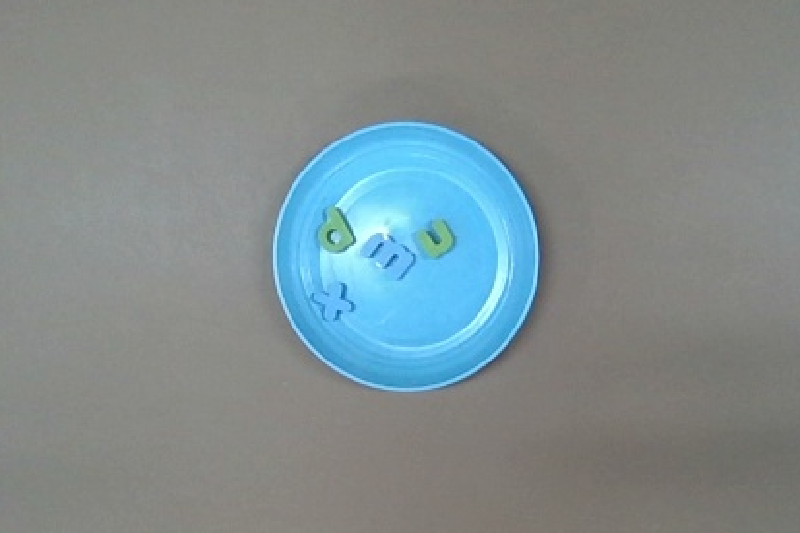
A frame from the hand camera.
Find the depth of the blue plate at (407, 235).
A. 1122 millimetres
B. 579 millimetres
B.
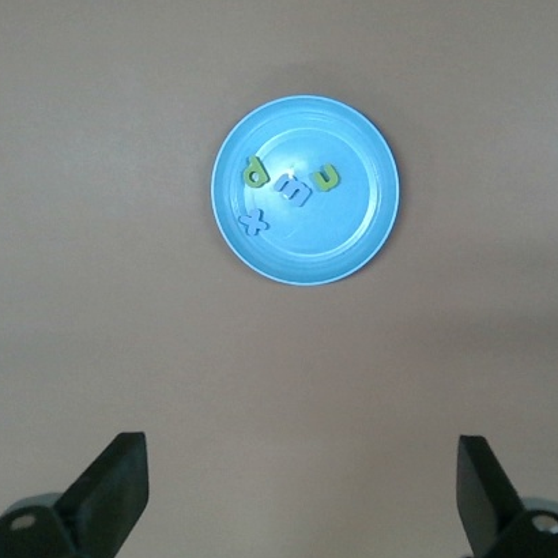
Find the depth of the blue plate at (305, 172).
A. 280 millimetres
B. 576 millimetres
B.
